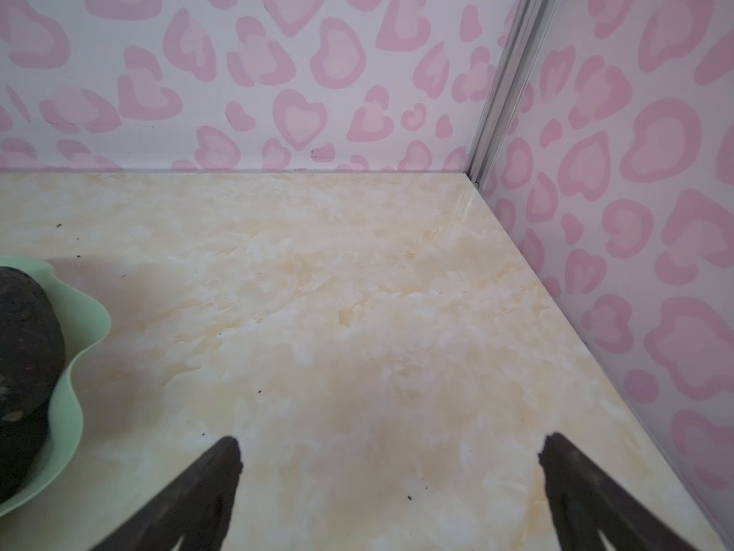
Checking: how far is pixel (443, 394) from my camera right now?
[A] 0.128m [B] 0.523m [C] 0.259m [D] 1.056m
[C] 0.259m
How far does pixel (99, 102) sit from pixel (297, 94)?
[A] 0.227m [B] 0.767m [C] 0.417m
[A] 0.227m
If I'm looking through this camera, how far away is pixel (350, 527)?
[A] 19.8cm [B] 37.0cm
[A] 19.8cm
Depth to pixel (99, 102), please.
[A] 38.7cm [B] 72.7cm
[A] 38.7cm
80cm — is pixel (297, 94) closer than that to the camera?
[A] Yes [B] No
[A] Yes
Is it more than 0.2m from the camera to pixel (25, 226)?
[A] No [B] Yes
[B] Yes
